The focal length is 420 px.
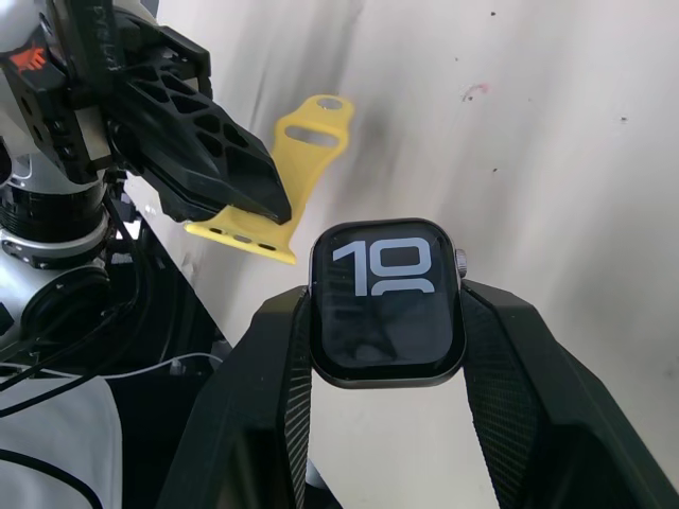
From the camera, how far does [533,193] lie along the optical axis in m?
0.138

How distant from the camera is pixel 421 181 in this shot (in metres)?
0.176

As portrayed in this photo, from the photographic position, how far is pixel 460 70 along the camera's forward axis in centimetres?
16.7

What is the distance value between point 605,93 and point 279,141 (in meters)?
0.103

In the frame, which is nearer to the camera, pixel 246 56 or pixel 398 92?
pixel 398 92

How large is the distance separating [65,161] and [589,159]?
17.5cm

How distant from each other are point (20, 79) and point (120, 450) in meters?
0.545

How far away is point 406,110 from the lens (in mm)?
187

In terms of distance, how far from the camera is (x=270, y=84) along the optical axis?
29.3 cm

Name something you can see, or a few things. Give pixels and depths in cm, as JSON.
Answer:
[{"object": "yellow strap", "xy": [302, 168], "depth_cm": 13.9}]

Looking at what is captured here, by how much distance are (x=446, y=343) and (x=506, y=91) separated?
107 millimetres

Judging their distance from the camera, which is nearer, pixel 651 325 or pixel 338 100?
pixel 651 325

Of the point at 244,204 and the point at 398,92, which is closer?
the point at 244,204

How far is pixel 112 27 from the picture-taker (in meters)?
0.133

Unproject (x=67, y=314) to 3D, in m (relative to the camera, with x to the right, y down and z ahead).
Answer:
(-0.192, 0.042, 0.292)

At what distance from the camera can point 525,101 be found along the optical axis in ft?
0.471

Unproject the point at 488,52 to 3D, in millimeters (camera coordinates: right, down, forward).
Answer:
(57, -77, 157)

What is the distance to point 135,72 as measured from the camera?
5.53 inches
